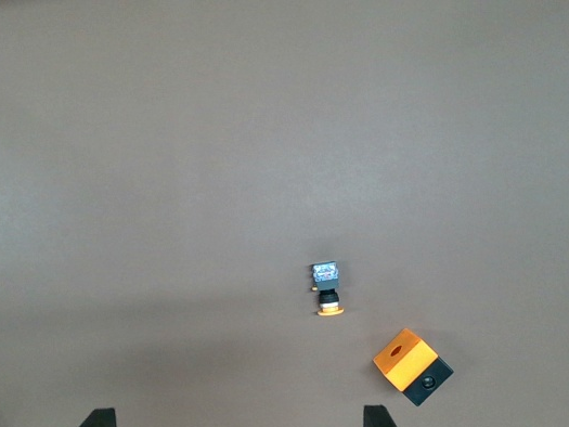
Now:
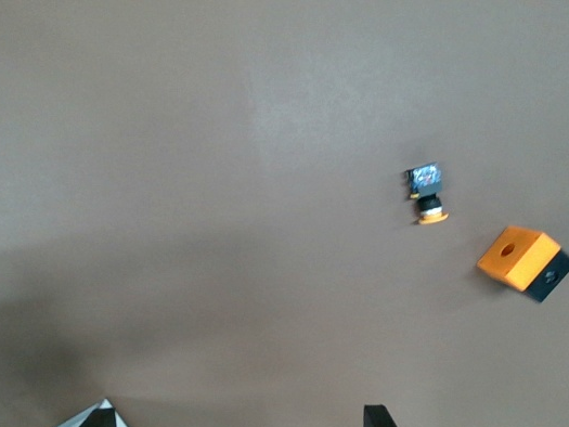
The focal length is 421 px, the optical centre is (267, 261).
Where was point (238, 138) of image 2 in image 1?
[164, 216]
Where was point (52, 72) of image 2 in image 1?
[15, 142]
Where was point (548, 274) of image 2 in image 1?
[427, 379]
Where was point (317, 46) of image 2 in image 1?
[241, 148]
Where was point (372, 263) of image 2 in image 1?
[273, 345]
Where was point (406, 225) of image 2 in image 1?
[307, 315]
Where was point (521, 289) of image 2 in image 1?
[400, 390]
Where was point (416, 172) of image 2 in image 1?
[316, 268]
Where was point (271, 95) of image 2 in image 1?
[197, 184]
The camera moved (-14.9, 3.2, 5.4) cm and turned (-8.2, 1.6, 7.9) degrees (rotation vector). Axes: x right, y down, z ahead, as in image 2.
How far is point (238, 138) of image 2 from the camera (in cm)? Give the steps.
Match in image 1: (164, 216)
Lens distortion: small
With the camera's turn undone = (164, 216) rotated by (8.2, -1.6, -7.9) degrees = (139, 169)
Disparity in x = 139 - 238 = -99 px
Pixels from centre = 139 - 267 = -128 px
Depth = (focal length × move right - pixels from centre × move ahead) / disparity = (421 × (-14.9) - (-128) × 5.4) / (-99) = (-6272.9 - (-691.2)) / (-99) = -5581.7 / (-99) = 56.4 cm
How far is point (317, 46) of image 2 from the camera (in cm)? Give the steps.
Match in image 1: (241, 148)
Lens distortion: small
With the camera's turn undone = (241, 148) rotated by (8.2, -1.6, -7.9) degrees = (207, 86)
Disparity in x = 207 - 317 = -110 px
Pixels from centre = 207 - 267 = -60 px
Depth = (focal length × move right - pixels from centre × move ahead) / disparity = (421 × (-14.9) - (-60) × 5.4) / (-110) = (-6272.9 - (-324)) / (-110) = -5948.9 / (-110) = 54.1 cm
